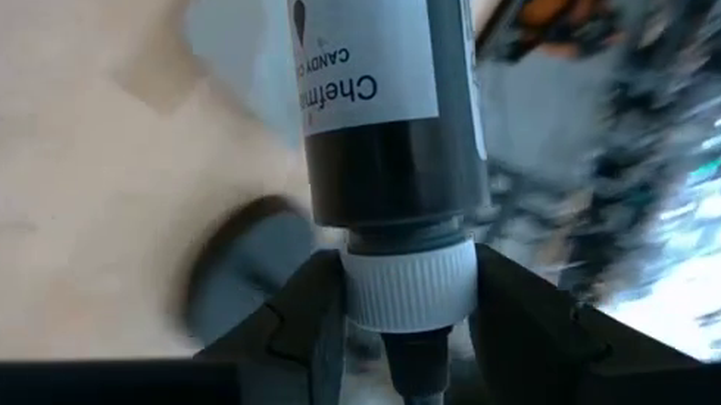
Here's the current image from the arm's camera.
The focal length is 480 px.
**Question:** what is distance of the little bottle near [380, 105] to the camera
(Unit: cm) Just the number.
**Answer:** 8.5

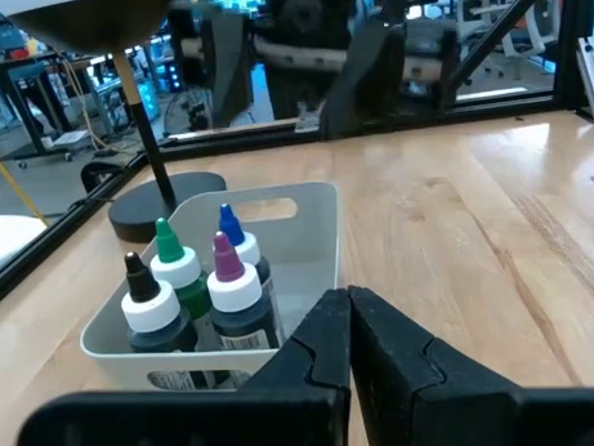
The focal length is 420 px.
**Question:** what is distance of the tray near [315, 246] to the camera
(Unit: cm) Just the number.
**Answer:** 38.4

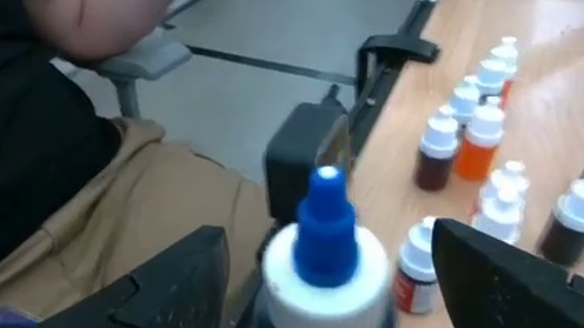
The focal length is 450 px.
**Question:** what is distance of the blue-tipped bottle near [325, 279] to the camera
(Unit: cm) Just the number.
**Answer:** 8.9

